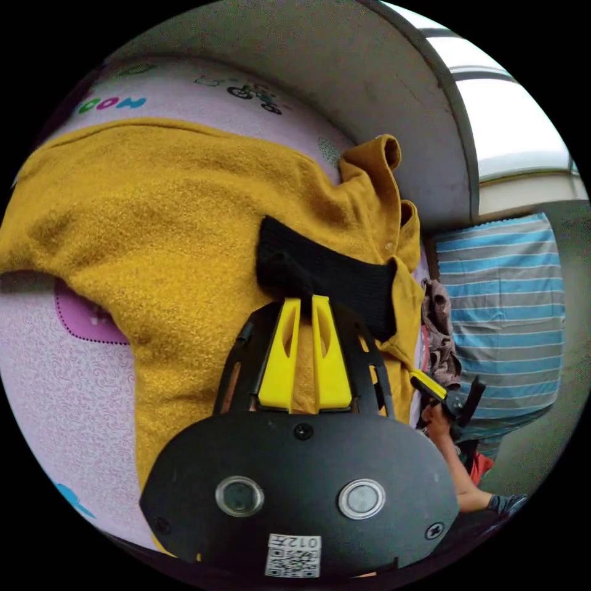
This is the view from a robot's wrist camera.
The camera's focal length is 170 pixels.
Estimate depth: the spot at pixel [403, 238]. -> 341mm
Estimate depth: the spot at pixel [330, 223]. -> 247mm
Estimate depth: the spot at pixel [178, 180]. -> 109mm
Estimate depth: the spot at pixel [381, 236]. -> 311mm
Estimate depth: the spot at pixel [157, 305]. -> 87mm
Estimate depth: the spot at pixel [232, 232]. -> 148mm
